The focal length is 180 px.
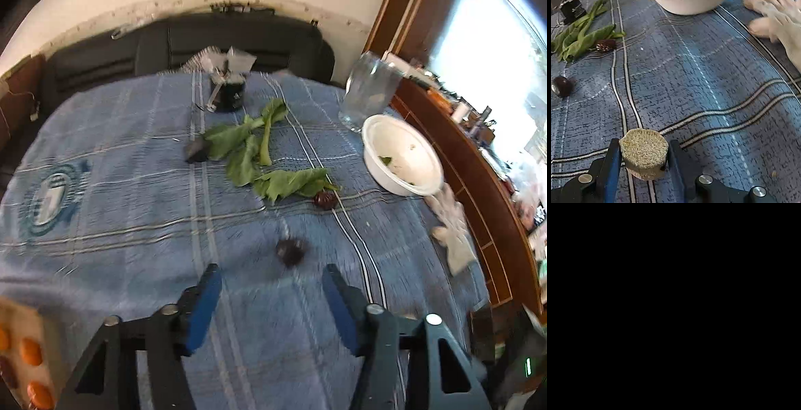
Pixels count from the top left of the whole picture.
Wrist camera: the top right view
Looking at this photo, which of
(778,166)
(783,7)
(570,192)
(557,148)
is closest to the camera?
(570,192)

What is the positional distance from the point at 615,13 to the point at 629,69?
0.189 metres

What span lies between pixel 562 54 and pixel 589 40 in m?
0.073

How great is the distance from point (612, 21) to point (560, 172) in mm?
255

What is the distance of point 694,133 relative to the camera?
131 mm

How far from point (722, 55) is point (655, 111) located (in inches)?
3.38

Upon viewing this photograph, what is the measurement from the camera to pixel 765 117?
4.88 inches

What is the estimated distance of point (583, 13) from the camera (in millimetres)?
344

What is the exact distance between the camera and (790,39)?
0.148 meters

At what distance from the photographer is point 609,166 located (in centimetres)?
8.2

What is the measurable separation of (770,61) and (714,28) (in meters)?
0.080

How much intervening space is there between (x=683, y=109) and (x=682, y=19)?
14.3 centimetres

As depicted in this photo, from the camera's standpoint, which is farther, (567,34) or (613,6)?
(613,6)

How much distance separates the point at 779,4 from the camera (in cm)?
18.4

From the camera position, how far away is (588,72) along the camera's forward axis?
199 millimetres

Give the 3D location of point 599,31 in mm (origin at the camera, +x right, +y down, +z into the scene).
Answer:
(-108, -103, 235)

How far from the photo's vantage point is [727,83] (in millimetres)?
153

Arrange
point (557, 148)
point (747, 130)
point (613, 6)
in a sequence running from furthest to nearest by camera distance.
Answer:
point (613, 6)
point (557, 148)
point (747, 130)

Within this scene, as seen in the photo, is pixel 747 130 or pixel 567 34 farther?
pixel 567 34

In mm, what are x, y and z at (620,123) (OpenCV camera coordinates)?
(-48, 20, 152)

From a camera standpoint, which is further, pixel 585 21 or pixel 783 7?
pixel 585 21

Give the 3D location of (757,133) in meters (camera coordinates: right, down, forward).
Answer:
(0.060, 0.023, 0.122)

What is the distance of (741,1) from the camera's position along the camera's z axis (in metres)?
0.229
